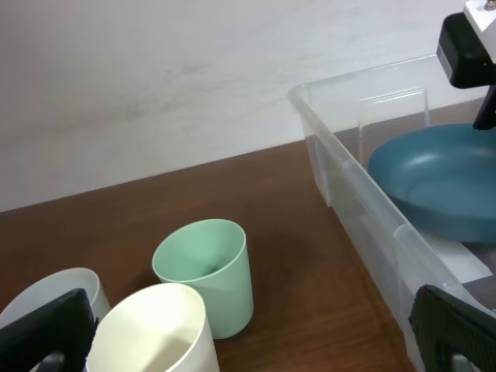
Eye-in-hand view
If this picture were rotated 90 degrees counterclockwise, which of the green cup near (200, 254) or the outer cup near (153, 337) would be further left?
the green cup
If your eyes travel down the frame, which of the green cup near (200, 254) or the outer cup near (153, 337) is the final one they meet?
the outer cup
